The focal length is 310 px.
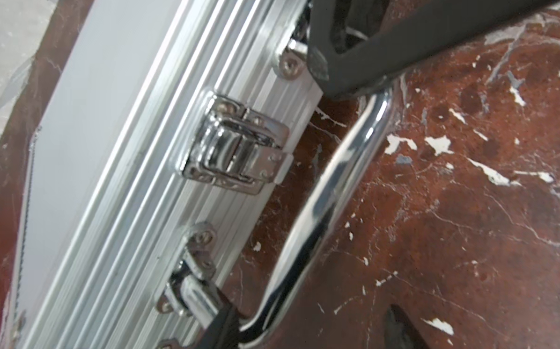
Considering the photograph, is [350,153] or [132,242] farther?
[132,242]

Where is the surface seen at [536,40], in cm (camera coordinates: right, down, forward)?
(12.5, -6.1, 13.7)

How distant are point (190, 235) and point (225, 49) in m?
0.070

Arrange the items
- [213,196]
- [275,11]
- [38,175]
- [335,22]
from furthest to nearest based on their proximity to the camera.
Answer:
[38,175] > [213,196] > [275,11] > [335,22]

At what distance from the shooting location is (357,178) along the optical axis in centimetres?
8.7

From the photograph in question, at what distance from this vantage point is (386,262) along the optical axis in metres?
0.169

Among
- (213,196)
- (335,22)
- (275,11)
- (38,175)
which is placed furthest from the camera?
(38,175)

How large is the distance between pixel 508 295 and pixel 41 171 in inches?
10.38

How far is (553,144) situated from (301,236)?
0.428 ft

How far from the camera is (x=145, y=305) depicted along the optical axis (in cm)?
14.1

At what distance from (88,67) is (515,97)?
239mm

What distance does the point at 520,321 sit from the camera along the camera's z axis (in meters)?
0.135

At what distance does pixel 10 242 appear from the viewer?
0.399 metres

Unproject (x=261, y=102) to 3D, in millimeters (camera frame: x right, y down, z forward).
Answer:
(-7, -26, 120)

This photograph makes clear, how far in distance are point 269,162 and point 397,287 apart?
0.317 ft

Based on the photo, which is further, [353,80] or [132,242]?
[132,242]

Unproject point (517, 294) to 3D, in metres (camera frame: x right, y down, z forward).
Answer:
(0.107, 0.050, 0.136)

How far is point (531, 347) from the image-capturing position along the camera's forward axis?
0.133 meters

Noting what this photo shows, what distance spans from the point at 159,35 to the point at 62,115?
0.453 ft

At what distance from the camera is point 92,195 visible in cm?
12.1

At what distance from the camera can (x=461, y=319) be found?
148mm

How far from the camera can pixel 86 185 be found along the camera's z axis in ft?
0.457

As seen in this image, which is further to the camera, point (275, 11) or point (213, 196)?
point (213, 196)
